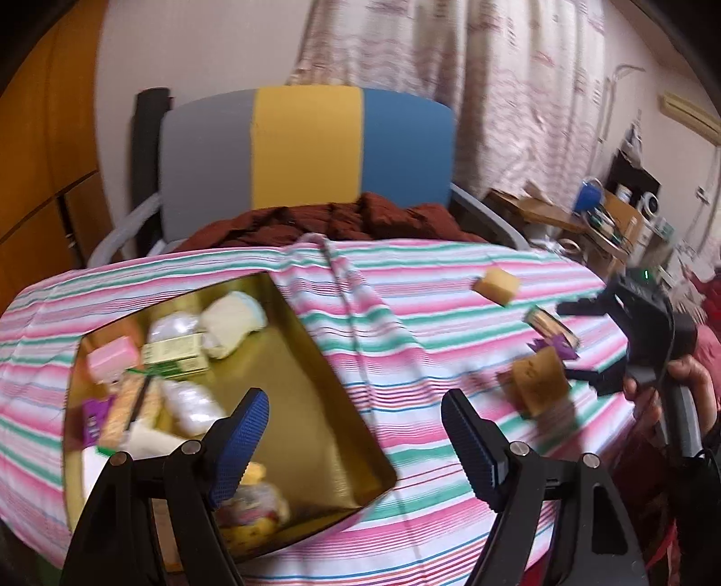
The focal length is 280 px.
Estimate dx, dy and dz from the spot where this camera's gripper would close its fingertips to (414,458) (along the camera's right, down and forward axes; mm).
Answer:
(53, 91, 87)

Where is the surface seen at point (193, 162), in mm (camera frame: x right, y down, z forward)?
(-569, -541, 752)

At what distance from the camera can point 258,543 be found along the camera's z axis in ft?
0.412

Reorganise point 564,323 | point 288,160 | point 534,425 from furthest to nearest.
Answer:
point 288,160, point 564,323, point 534,425

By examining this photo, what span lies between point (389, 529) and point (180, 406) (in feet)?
0.666

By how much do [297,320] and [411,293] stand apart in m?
0.204

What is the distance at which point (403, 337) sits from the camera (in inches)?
12.51

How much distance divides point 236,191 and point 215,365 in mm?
787

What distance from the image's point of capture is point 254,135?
758 mm

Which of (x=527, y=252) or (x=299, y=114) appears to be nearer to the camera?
(x=527, y=252)

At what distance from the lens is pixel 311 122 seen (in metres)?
0.774

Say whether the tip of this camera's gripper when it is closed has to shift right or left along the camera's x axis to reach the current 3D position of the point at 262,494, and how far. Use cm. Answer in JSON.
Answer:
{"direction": "left", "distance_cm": 6.1}

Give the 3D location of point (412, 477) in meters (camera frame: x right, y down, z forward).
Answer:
(0.050, 0.138, 0.204)

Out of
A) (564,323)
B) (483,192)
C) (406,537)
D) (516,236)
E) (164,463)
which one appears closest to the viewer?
(164,463)

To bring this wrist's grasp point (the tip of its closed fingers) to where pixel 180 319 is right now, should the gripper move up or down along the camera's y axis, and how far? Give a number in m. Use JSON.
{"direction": "up", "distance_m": 0.030}

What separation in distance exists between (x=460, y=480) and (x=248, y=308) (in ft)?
0.913

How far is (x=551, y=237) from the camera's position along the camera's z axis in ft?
3.181

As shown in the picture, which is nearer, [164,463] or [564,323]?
[164,463]

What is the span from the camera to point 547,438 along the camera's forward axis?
23.6 centimetres

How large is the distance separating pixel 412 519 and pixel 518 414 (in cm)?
17.3

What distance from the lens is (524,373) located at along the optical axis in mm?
273

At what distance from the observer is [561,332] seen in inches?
13.59

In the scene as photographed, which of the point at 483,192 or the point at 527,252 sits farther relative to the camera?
the point at 483,192

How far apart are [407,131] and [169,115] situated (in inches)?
35.52

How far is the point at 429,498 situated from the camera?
0.190 m

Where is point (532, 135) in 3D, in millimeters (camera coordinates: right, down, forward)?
(826, -829, 884)

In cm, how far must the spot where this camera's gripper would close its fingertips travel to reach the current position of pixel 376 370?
16.7
